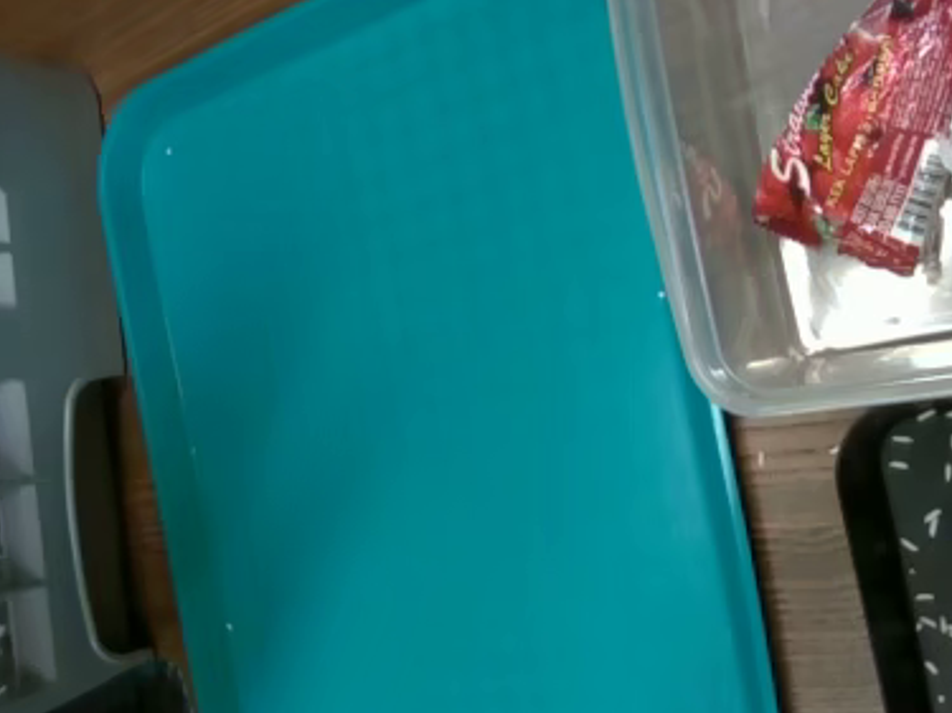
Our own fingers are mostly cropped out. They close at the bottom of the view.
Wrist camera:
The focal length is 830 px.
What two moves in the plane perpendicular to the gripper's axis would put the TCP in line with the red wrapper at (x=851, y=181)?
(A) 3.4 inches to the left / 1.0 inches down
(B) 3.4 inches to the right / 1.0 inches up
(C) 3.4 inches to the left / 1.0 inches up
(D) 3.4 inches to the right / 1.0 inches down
B
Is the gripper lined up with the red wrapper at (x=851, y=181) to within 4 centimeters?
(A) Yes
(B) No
B
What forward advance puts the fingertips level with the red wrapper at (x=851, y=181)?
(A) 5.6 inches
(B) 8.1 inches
B
